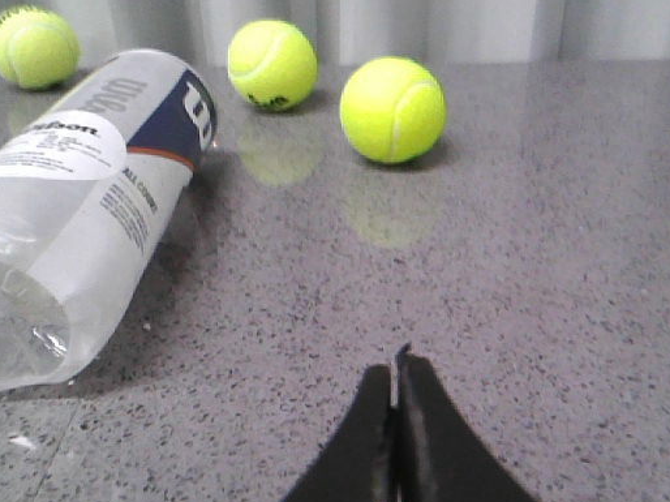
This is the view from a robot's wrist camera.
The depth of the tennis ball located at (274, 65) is 484 mm.
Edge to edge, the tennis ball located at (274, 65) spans 68 mm.
